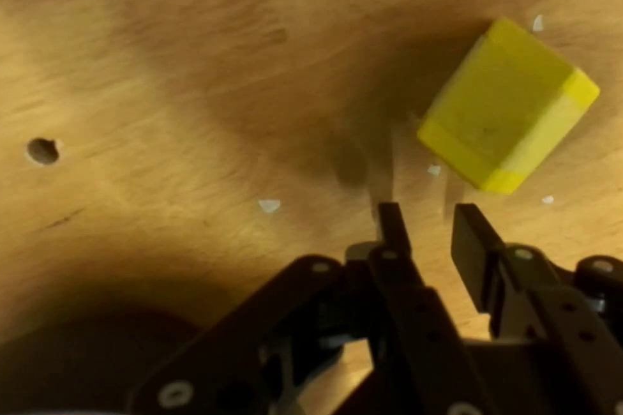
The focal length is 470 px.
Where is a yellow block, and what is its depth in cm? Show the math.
Location: (516, 97)
Edges: (457, 172), (551, 50)
Size in pixels = √((551 - 457)² + (172 - 50)²) = 154 px
Physical size ≈ 4.3 cm
Depth = focal length × physical size / size in pixels = 470 × 4.3 / 154 = 13.1 cm
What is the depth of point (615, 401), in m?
0.070
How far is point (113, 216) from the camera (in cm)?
17.2
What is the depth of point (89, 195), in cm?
16.7
